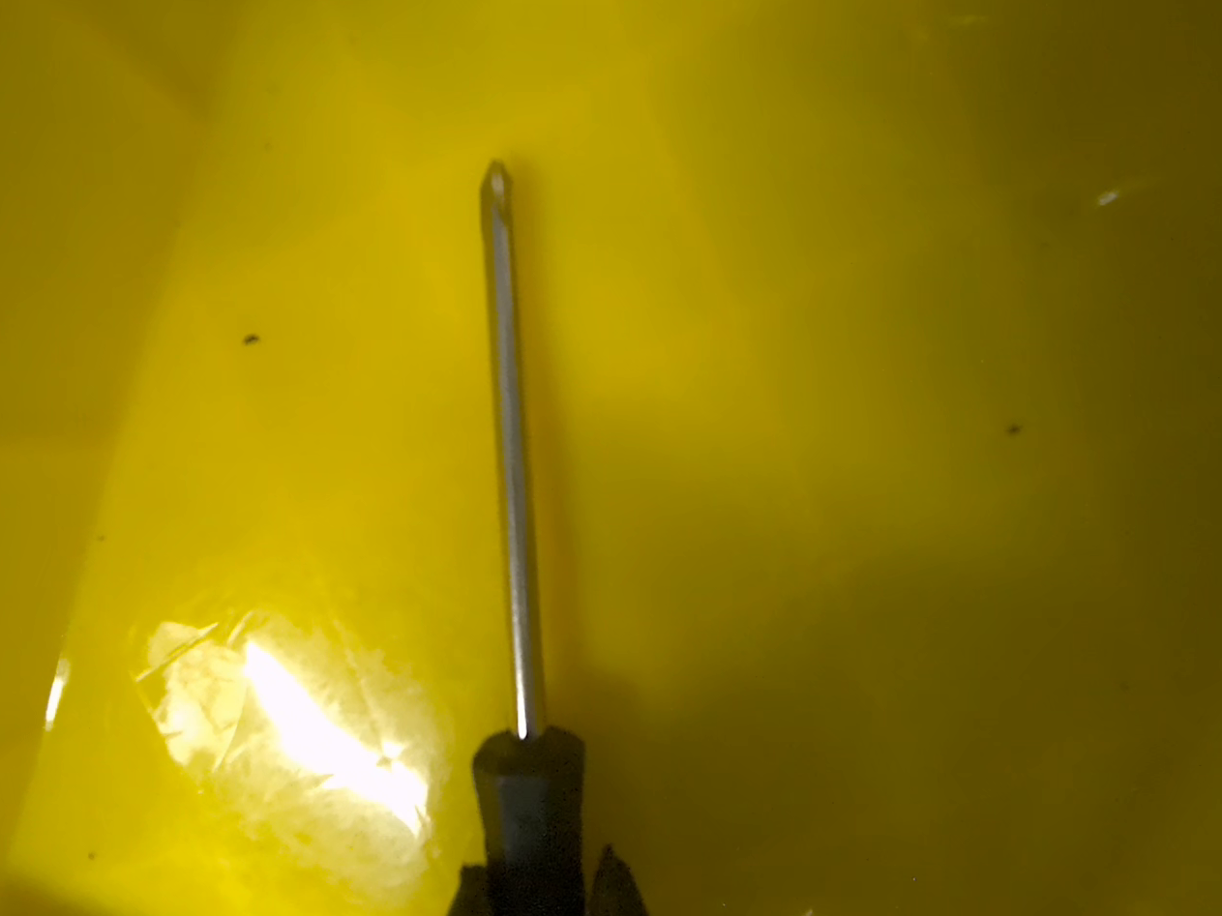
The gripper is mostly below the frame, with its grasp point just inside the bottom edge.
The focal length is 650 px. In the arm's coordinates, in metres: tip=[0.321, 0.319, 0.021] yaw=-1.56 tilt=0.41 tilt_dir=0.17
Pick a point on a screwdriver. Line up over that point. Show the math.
Screwdriver: pixel (531, 793)
Spot straight below the gripper: (564, 914)
Error right in the picture ≈ -0.003 m
Error up in the picture ≈ 0.022 m
Picture right, in the arm's axes = (cos(yaw), sin(yaw)) = (cos(-1.56), sin(-1.56)) = (0.011, -1.000)
Picture up, in the arm's axes = (-sin(yaw), cos(yaw)) = (1.000, 0.011)
Move = error right × picture right + error up × picture up = -0.003 × (0.011, -1.000) + 0.022 × (1.000, 0.011) = (0.022, 0.003) m
New position = tip + move = (0.321, 0.319) + (0.022, 0.003) = (0.343, 0.322) m
Length of the move = √(0.022² + 0.003²) = 0.022 m
Lined up to begin with (within 0.02 m)? 0.022 ≥ 0.02, so no
